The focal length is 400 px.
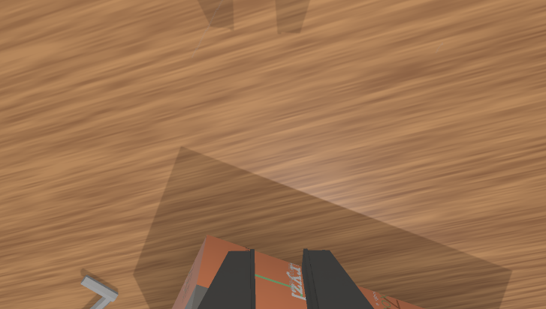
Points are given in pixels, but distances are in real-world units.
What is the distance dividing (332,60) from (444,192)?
0.08 metres

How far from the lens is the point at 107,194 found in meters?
0.18

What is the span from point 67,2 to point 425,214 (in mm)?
167

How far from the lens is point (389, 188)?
17.7cm

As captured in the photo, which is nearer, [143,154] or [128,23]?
[128,23]

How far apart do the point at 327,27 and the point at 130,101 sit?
8.0 cm

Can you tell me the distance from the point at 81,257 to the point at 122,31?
11.7cm

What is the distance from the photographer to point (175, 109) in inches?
6.22

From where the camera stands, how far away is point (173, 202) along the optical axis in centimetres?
18.0

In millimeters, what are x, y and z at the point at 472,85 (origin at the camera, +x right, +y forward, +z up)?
(74, 154, 26)

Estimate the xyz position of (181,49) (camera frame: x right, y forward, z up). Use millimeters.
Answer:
(-33, 146, 38)

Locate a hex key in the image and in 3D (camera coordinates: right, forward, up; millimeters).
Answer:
(96,308), at (-93, 209, -82)

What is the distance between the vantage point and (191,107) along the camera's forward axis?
15.8 cm

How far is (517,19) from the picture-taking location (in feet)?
0.47

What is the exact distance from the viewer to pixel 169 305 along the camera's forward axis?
0.21m

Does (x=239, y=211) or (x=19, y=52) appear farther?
(x=239, y=211)

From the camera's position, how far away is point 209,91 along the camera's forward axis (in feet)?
0.51
